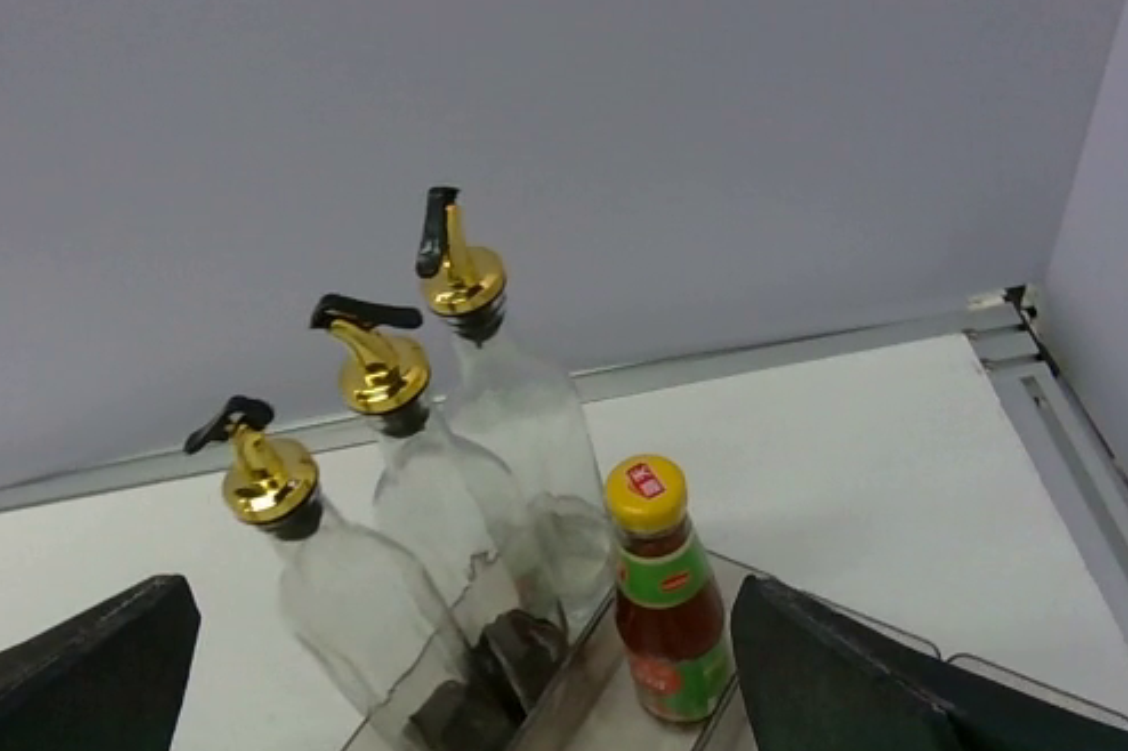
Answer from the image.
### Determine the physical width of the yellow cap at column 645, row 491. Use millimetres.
31 millimetres

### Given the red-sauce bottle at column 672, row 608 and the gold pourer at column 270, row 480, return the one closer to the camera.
the gold pourer

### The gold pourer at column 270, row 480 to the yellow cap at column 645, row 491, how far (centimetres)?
14.7 centimetres

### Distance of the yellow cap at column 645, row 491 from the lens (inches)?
14.1 inches

